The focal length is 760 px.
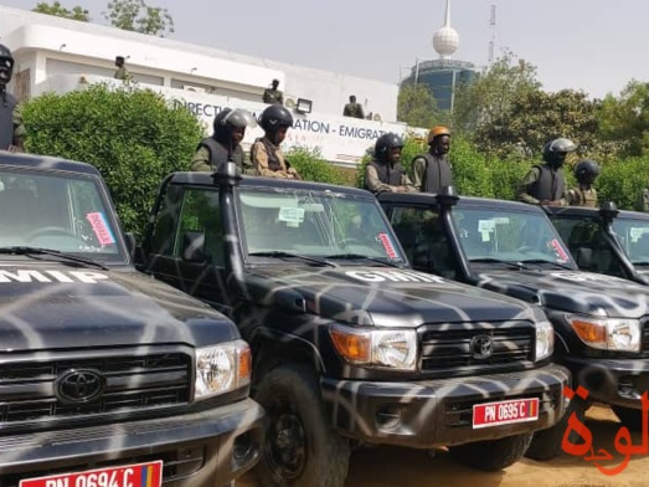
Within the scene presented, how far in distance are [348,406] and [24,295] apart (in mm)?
1576

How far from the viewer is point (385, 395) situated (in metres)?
3.67

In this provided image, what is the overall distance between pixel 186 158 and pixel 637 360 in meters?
6.61

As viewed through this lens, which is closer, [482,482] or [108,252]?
[108,252]

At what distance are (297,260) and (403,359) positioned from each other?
1171 mm

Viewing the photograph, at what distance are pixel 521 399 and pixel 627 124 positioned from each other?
20195mm

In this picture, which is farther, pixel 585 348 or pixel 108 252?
pixel 585 348

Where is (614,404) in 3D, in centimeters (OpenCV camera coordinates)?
(191, 106, 496)

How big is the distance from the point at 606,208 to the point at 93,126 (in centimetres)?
605

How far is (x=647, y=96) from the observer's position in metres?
21.7

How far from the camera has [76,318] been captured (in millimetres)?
2844

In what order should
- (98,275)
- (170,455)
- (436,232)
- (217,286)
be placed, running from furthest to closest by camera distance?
1. (436,232)
2. (217,286)
3. (98,275)
4. (170,455)

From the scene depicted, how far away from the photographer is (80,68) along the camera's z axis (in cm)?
2420

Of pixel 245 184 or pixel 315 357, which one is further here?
pixel 245 184

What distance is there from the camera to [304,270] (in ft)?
14.9

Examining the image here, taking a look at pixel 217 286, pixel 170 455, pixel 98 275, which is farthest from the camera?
pixel 217 286

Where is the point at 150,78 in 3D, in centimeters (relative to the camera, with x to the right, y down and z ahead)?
(-576, -546, 2536)

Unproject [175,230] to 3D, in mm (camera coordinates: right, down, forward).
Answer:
(-1032, -90, 5298)

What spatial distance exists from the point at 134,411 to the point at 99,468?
10.7 inches

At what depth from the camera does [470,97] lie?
45.8 m

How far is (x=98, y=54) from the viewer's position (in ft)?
79.8

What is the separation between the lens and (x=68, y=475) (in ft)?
8.54

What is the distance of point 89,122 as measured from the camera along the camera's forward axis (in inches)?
369
